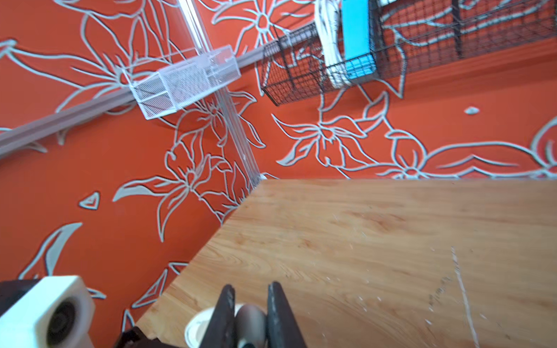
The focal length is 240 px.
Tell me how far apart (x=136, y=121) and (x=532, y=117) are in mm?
837

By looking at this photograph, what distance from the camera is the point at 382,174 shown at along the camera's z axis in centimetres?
68.9

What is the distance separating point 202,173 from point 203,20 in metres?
0.45

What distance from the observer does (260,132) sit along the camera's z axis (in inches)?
32.32

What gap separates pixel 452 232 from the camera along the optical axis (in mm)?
465

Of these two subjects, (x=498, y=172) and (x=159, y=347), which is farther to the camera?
(x=498, y=172)

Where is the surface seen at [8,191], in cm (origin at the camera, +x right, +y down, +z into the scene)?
(-48.8, 3.0, 37.5)

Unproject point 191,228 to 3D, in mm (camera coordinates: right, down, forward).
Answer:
(-266, 153, 697)

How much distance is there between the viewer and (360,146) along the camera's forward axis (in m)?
0.67

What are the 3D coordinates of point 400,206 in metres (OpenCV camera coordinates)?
(0.262, 0.065, 0.557)

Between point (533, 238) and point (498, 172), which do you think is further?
point (498, 172)

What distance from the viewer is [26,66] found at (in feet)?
1.28

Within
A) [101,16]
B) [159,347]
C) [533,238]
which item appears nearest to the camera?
[159,347]

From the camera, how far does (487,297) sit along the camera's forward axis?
368 millimetres

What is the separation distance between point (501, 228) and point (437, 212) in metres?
0.09

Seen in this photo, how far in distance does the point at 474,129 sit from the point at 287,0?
1.613 feet

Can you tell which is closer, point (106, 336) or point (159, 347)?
point (159, 347)

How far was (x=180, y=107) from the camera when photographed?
50.1 cm

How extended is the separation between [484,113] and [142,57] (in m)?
0.79

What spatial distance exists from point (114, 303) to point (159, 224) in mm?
188

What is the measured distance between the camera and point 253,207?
2.464 ft

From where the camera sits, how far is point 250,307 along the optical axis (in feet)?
0.28

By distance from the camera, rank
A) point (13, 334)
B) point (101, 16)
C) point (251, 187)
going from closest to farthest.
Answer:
point (13, 334) < point (101, 16) < point (251, 187)
